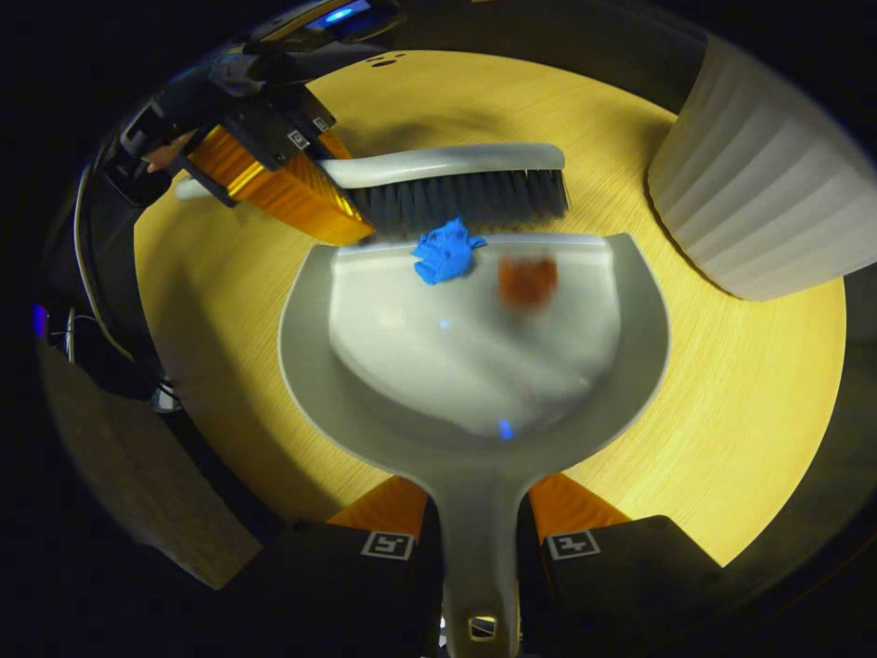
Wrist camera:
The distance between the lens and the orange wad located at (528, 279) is 18.4 centimetres.
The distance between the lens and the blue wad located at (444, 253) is 17.4 centimetres.
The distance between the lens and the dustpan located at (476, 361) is 17.4 centimetres.
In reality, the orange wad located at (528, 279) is 3.7 centimetres wide.
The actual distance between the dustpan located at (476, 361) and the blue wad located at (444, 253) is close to 7.6 centimetres.
